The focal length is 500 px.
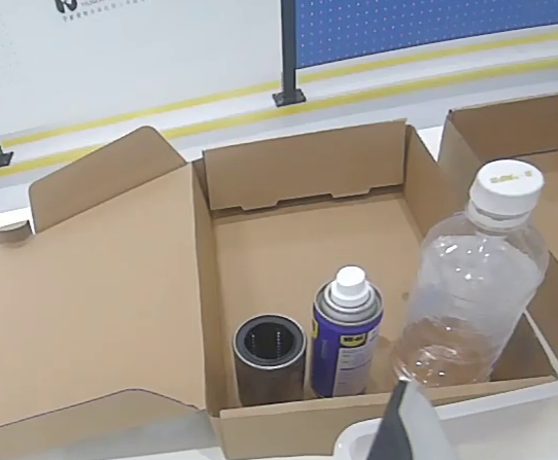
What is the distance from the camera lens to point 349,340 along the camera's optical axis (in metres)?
0.34

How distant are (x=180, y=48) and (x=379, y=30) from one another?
88.9 centimetres

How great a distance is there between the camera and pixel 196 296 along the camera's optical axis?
1.283ft

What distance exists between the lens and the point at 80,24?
2260mm

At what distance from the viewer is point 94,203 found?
548 millimetres

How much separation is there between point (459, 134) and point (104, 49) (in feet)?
7.09

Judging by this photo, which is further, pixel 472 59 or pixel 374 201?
pixel 472 59

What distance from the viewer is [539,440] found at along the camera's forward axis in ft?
1.07

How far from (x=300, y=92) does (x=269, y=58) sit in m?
0.21

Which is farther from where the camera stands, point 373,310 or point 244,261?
point 244,261

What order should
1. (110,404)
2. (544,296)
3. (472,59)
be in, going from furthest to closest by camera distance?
(472,59) > (544,296) > (110,404)

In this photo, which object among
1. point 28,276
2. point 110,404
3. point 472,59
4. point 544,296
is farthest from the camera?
point 472,59

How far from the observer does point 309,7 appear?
248.5 centimetres

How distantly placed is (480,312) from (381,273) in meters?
0.18

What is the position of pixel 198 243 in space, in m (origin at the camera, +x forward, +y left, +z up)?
(0.451, 0.069, -0.010)

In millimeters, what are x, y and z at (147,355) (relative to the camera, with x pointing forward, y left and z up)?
(359, 95, -92)

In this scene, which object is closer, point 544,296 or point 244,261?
point 544,296

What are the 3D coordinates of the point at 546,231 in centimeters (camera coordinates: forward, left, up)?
(53.6, -24.3, -0.5)

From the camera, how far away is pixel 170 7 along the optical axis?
2329 mm

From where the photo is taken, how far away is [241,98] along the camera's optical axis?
2649mm

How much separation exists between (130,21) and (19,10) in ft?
1.57

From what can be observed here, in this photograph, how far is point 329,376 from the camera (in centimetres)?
36.4
